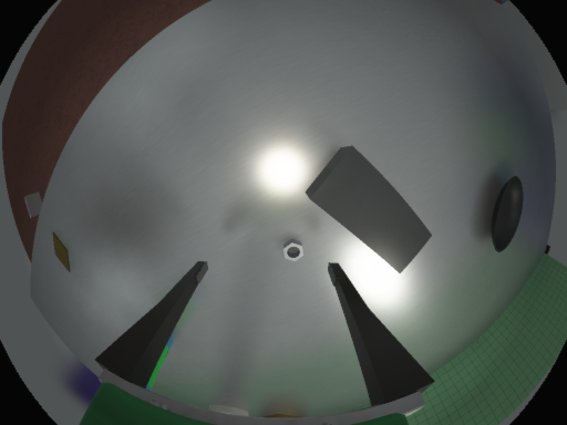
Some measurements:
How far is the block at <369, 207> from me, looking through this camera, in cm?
10.6

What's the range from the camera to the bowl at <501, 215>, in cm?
12.9

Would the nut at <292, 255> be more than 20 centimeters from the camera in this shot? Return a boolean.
false

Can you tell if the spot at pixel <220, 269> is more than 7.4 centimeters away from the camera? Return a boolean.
true

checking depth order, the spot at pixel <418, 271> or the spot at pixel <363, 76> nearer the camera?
spot at pixel <363, 76>

